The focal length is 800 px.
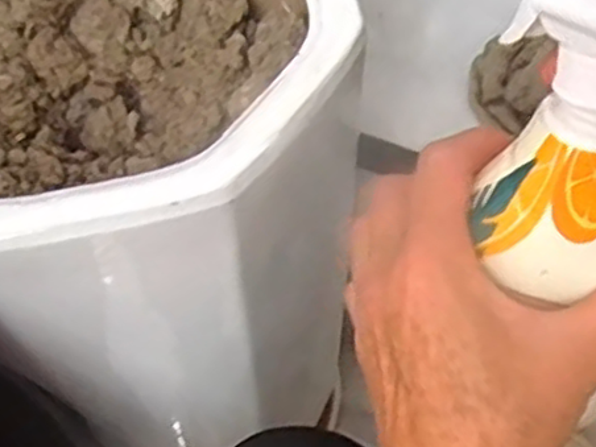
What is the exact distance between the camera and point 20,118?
0.467m

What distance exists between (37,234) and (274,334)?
194 millimetres

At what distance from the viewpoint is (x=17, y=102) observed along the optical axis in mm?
472

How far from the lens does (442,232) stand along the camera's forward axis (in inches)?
10.79

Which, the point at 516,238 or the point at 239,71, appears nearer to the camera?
the point at 516,238

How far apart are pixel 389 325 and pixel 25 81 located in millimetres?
306

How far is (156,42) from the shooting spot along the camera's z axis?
0.518 m

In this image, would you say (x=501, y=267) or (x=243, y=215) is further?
(x=243, y=215)

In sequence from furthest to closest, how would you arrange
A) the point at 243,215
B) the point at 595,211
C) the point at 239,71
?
the point at 239,71, the point at 243,215, the point at 595,211

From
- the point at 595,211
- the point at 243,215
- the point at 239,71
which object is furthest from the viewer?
the point at 239,71

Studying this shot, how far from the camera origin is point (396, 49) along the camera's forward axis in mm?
719

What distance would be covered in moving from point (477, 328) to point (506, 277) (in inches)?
1.11

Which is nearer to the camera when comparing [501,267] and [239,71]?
[501,267]

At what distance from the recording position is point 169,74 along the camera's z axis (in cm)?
51.1

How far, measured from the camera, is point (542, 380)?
0.259 m

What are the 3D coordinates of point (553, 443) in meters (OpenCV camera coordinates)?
(0.082, 0.071, 0.261)

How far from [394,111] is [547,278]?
1.354ft

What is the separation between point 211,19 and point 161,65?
0.144 feet

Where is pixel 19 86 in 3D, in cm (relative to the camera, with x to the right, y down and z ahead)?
(-16.8, -8.2, 47.5)

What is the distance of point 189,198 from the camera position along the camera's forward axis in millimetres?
336

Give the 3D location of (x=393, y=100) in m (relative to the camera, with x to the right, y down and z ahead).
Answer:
(0.080, -0.103, 0.683)

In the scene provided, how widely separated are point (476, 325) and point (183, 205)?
0.440 feet

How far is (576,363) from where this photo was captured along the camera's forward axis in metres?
0.260
